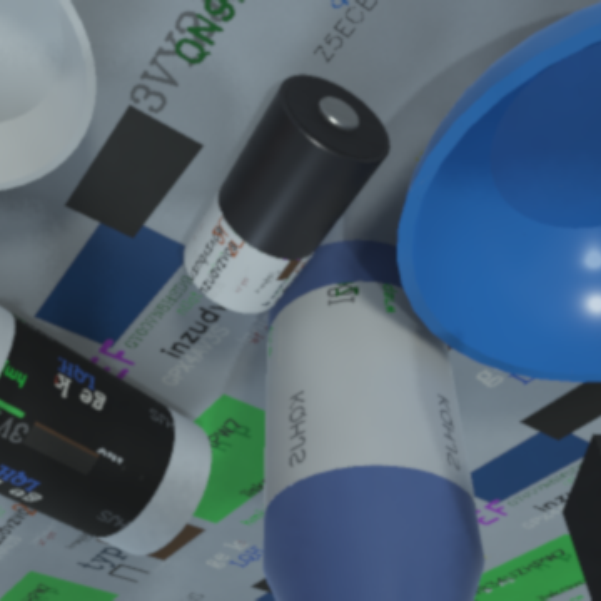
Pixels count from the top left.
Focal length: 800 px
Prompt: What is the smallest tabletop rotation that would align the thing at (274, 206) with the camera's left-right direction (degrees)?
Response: 62

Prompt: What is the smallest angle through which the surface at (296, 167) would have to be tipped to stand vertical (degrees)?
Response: 65

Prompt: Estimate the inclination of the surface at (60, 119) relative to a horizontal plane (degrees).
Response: 61

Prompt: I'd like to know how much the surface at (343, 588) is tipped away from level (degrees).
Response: 65

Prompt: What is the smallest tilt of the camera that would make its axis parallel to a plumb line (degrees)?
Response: 47

